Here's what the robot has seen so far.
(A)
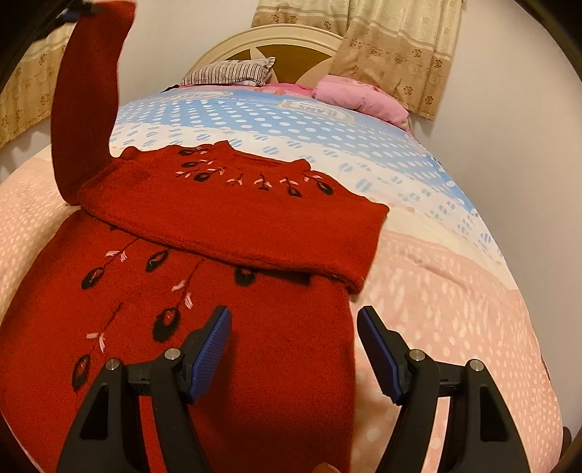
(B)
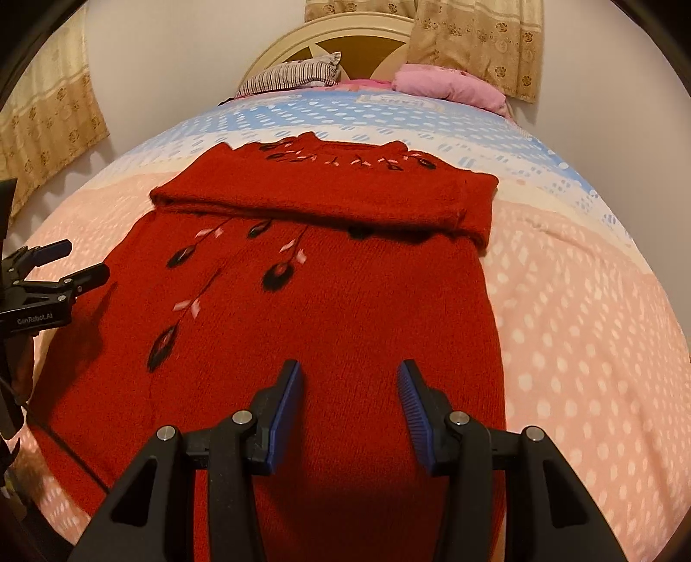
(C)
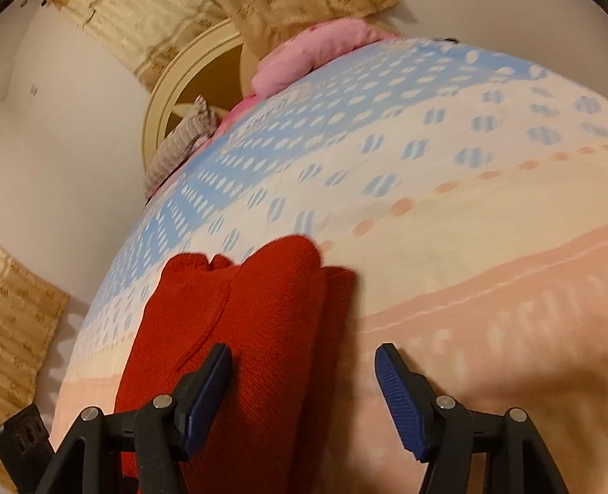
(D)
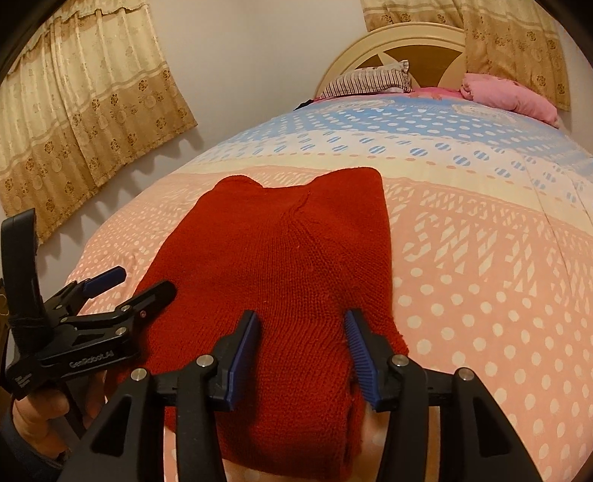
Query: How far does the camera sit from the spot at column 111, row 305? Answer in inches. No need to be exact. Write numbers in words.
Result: nine inches
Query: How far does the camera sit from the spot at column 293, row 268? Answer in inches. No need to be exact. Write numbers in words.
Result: five inches
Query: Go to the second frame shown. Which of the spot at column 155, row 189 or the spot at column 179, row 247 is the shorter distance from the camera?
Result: the spot at column 179, row 247
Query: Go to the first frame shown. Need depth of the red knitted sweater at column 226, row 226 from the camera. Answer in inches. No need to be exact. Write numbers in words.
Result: eight inches
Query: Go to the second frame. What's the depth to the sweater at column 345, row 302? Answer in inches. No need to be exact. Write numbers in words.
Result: six inches
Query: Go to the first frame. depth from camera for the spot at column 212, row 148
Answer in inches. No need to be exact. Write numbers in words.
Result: thirteen inches
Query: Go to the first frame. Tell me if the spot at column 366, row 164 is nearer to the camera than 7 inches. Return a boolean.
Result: false
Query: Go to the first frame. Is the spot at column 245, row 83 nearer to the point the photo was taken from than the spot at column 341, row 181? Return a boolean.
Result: false
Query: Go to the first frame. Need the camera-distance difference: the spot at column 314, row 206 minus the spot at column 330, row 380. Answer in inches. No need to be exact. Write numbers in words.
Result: six inches
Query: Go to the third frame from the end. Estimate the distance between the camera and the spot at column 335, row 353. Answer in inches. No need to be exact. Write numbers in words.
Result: five inches
